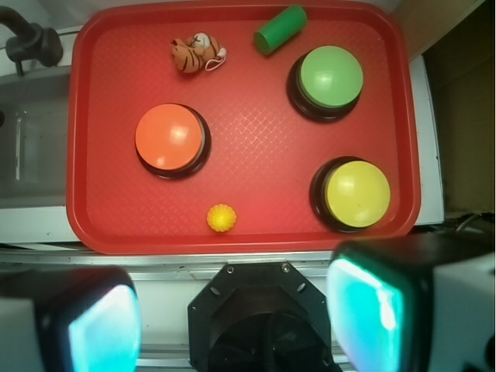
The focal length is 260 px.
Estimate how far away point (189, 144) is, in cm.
27.4
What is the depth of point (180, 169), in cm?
27.9
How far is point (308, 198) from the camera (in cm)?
30.0
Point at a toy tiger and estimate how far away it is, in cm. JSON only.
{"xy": [194, 53], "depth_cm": 28.5}
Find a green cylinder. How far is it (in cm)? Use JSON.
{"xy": [280, 29], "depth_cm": 28.7}
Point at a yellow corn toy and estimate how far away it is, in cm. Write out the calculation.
Pixel: (222, 218)
Opposite edges: (210, 228), (231, 207)
Span in pixels = √((231 − 210)² + (228 − 207)²) = 30 px
Actual span ≈ 3.3 cm
Depth = focal length × actual span / span in pixels = 260 × 3.3 / 30 = 28.6 cm
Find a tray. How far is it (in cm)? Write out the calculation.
Pixel: (256, 148)
Opposite edges: (68, 129), (414, 122)
Span in pixels = √((414 − 68)² + (129 − 122)²) = 346 px
Actual span ≈ 40.6 cm
Depth = focal length × actual span / span in pixels = 260 × 40.6 / 346 = 30.5 cm
